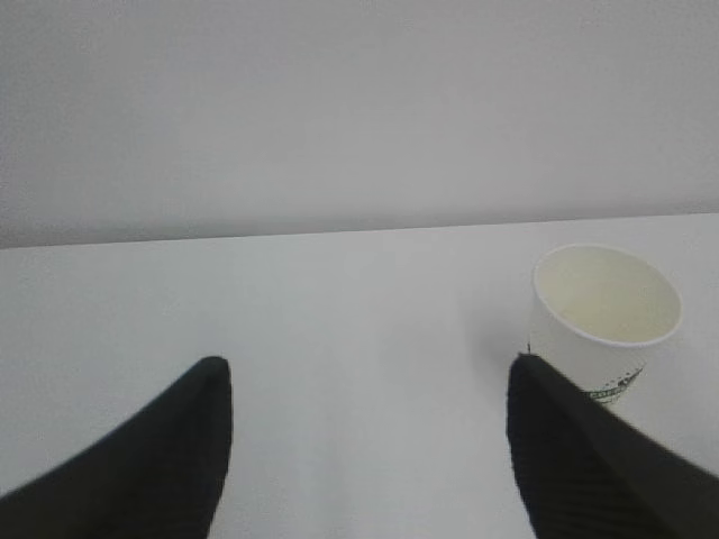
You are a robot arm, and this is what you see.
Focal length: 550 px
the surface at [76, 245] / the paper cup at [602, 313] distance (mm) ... 485
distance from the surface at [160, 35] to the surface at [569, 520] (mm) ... 458
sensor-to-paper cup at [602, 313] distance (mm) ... 392
